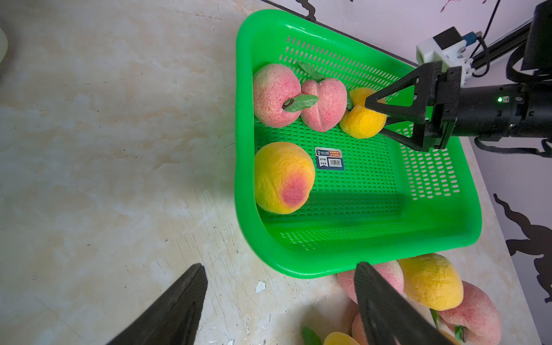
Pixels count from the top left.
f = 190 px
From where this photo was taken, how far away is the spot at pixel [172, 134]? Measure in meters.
0.230 m
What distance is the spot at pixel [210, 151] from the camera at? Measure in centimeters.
24.3 cm
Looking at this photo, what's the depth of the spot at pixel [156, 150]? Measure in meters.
0.219 m
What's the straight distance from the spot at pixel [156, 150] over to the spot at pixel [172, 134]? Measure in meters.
0.025 m
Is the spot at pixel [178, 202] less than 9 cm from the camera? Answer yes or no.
no
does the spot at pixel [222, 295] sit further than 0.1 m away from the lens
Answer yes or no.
yes
